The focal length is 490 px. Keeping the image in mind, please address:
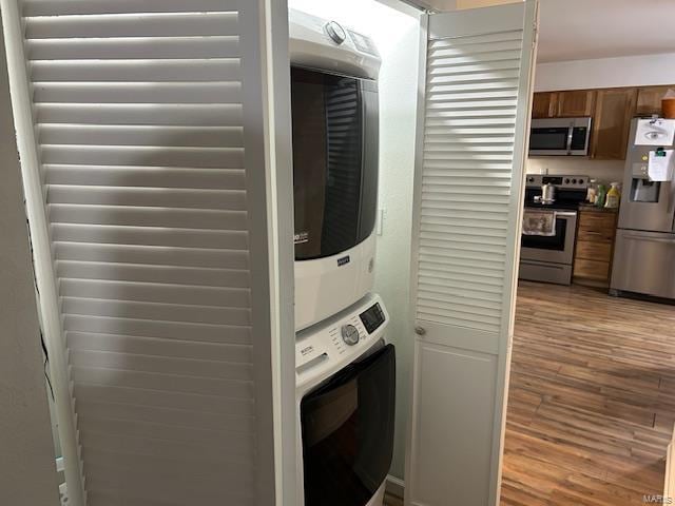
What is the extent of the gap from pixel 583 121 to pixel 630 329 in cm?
236

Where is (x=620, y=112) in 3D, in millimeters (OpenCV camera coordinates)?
(3006, -1495, 5230)

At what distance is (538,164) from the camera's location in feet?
19.8

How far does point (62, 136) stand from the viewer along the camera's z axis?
701 mm

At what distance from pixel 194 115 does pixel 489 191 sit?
3.85ft

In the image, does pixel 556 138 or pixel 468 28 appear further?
pixel 556 138

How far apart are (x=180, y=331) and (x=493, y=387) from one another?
133 centimetres

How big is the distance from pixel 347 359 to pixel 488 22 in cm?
112

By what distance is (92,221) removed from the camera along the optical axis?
0.72 meters

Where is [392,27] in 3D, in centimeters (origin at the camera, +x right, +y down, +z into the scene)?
(20, -80, 176)

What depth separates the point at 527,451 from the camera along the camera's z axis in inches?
99.3

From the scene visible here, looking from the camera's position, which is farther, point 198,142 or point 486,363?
point 486,363

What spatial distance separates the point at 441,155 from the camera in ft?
5.54

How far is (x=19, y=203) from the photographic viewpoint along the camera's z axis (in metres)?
0.63

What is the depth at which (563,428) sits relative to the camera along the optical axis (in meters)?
2.75

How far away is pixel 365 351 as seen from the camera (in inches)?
62.1

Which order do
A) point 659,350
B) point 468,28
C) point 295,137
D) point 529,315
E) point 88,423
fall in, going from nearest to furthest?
point 88,423 < point 295,137 < point 468,28 < point 659,350 < point 529,315

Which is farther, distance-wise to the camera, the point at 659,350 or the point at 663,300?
the point at 663,300

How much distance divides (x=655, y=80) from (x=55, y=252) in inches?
243

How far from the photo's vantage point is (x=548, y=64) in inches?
224

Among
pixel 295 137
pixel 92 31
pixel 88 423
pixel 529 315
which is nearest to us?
pixel 92 31

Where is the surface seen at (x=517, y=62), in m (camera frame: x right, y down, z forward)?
(0.55, -0.58, 1.51)

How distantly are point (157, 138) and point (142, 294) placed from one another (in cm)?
23
